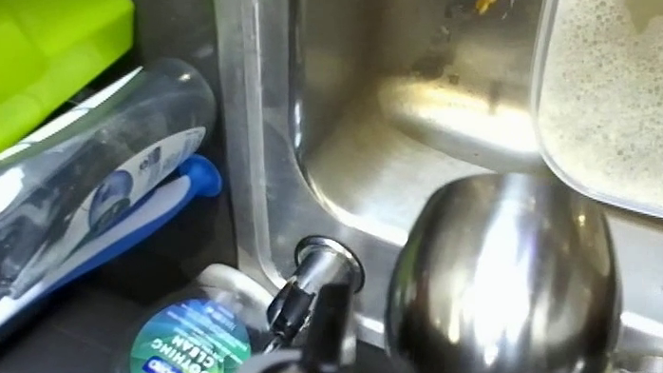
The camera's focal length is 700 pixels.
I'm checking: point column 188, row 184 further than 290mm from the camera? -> yep
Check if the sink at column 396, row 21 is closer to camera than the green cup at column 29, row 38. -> nope
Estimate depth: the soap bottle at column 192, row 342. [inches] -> about 18.1in
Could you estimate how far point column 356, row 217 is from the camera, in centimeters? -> about 41.9cm
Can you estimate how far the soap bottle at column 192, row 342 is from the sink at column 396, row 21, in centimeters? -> about 24.6cm
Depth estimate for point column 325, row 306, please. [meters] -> about 0.142m
